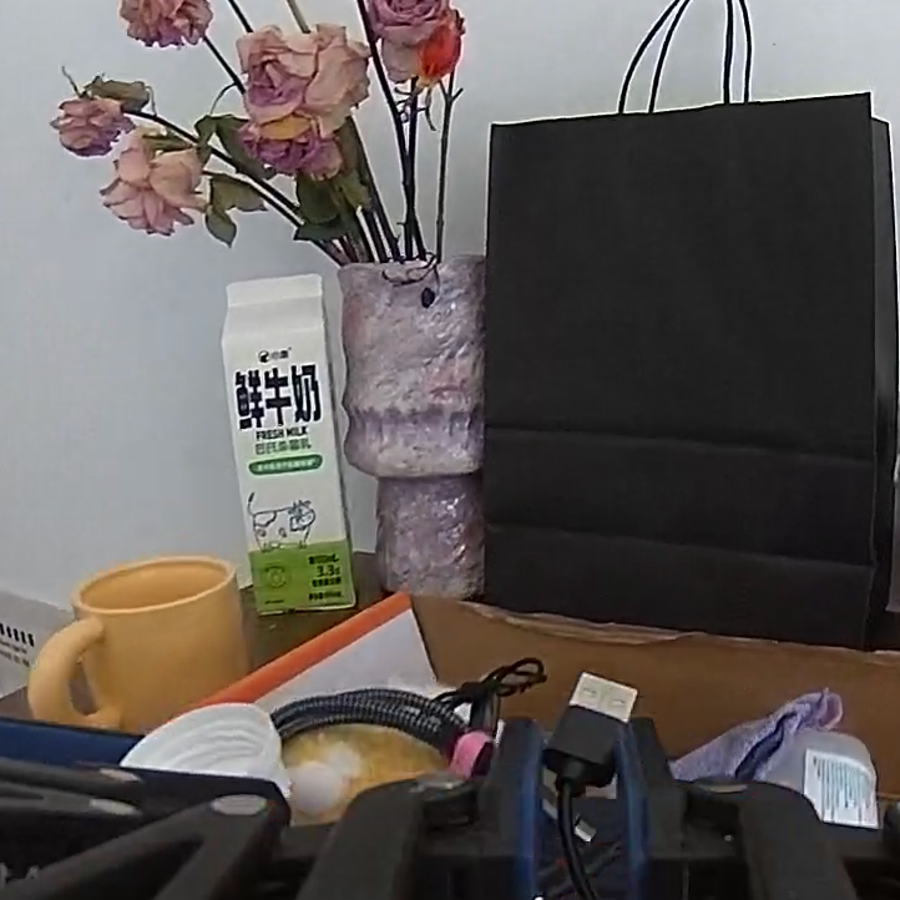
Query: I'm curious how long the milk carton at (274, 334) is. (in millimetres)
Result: 232
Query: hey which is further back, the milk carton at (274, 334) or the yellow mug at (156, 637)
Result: milk carton
